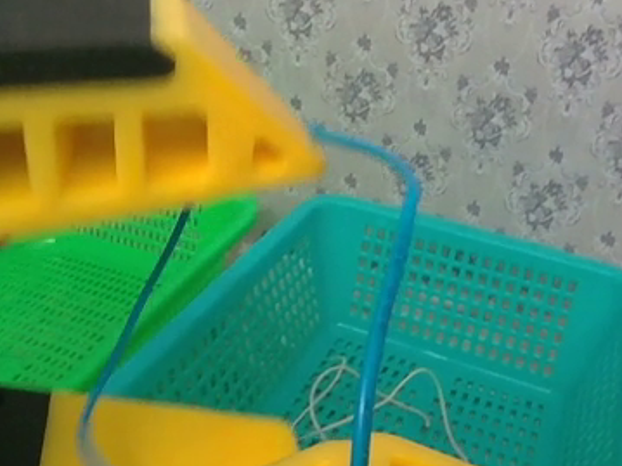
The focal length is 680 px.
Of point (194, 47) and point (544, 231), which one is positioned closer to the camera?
point (194, 47)

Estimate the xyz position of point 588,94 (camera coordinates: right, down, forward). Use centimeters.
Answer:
(21.7, -10.8, 51.4)

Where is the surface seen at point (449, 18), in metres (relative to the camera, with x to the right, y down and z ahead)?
(0.110, -0.171, 0.528)

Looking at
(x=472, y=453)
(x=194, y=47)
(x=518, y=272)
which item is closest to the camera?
(x=194, y=47)

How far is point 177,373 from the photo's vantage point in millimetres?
384

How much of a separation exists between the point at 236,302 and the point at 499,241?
0.654 feet

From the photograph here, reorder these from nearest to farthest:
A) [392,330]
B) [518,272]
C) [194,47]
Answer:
[194,47] → [518,272] → [392,330]

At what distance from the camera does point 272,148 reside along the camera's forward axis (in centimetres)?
10.5

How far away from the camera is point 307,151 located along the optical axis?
0.107 metres

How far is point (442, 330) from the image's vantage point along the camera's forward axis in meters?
0.526

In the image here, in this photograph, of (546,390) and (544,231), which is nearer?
(546,390)

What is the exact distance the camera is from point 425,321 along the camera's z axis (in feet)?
1.739

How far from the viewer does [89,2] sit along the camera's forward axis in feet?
0.311

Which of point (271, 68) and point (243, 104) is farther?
point (271, 68)

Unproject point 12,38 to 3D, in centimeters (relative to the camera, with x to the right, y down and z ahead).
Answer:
(-3.4, -2.2, 7.8)

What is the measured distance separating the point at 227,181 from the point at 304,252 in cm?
41.0

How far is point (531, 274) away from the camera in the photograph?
1.600 feet

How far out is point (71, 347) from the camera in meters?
0.521

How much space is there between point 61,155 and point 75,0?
0.078ft

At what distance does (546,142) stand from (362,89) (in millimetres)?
161

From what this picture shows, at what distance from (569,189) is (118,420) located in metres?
0.478

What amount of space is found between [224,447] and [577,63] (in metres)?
0.453

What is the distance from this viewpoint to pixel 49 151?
85 mm
